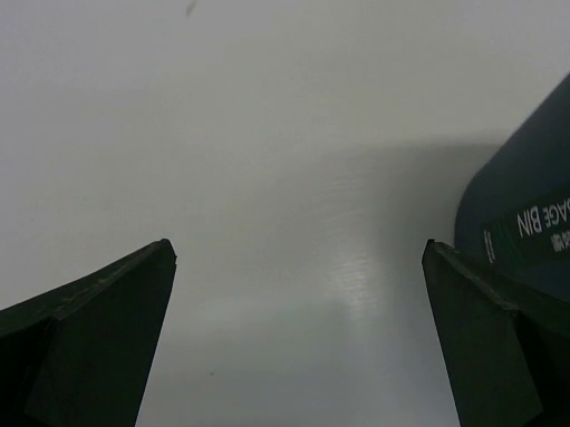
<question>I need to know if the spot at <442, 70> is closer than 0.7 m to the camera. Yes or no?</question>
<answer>yes</answer>
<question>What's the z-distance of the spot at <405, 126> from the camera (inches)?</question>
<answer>The spot at <405, 126> sits about 12.5 in away.</answer>
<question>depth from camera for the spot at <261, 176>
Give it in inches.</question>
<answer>Estimated at 12.3 in.</answer>
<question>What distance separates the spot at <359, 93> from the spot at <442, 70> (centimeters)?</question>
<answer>Estimated: 6.8 cm.</answer>
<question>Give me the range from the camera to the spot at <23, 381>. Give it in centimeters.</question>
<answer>Close to 8.0 cm.</answer>
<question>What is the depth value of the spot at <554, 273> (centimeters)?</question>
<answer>The depth is 17.0 cm.</answer>
